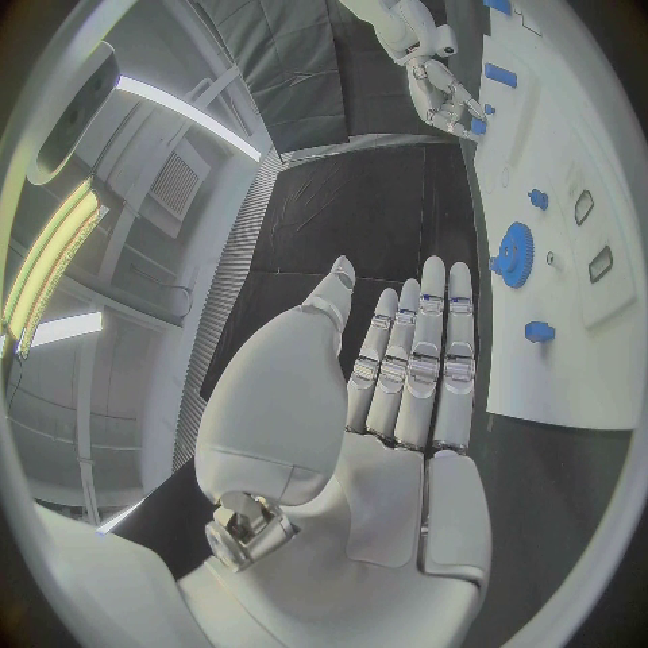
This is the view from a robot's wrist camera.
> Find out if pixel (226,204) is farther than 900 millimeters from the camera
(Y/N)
Y
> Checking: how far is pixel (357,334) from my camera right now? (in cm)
approx. 74.7 centimeters
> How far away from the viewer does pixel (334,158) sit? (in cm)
approx. 105.8 centimeters
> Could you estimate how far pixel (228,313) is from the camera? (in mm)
approx. 1174 millimeters
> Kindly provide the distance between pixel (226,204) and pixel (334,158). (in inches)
approx. 50.4 inches
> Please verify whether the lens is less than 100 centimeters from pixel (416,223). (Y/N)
Y
